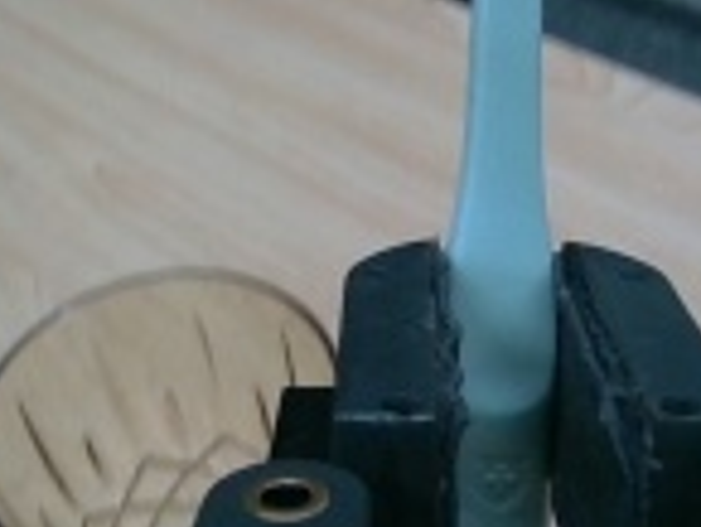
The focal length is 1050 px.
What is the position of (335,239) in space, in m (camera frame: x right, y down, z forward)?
(-0.005, -0.009, 0.394)

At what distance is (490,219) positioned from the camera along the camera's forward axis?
9.4 centimetres

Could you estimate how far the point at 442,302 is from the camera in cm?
9.5

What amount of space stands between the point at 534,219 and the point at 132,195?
13.54 inches

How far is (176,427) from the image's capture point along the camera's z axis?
276mm

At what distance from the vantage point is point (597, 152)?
1.361ft

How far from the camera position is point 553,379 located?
0.097 metres

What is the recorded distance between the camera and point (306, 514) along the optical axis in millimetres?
69

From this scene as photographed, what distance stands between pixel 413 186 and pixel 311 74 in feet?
0.297

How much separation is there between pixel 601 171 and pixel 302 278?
0.411 feet

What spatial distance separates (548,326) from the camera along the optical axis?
0.315 ft

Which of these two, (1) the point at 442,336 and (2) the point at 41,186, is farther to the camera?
(2) the point at 41,186

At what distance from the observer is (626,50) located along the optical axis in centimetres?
152.9

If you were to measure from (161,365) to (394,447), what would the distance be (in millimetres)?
188

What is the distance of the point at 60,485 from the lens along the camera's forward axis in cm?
24.8

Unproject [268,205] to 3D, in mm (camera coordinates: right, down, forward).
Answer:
(-31, -23, 412)

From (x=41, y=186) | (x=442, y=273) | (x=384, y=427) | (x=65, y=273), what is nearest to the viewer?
(x=384, y=427)

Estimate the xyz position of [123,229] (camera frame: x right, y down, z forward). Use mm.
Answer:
(-86, -13, 409)

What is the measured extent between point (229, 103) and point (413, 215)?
0.110 m

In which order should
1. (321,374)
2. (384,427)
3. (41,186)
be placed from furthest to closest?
(41,186) → (321,374) → (384,427)
